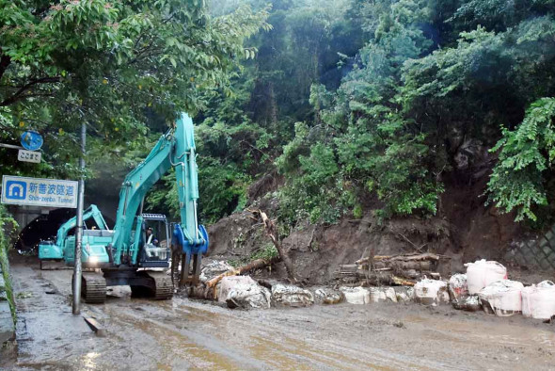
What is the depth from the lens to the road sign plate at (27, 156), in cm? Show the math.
Edge pixels: (17, 154), (41, 158)
Physical span parallel to the image plane ≈ 36.1 cm
Span in the image = √((41 - 17)² + (158 - 154)²) = 24 px
Focal length ≈ 460 px
Distance from the camera = focal length × physical span / span in the image = 460 × 36.1 / 24 = 691.9 cm
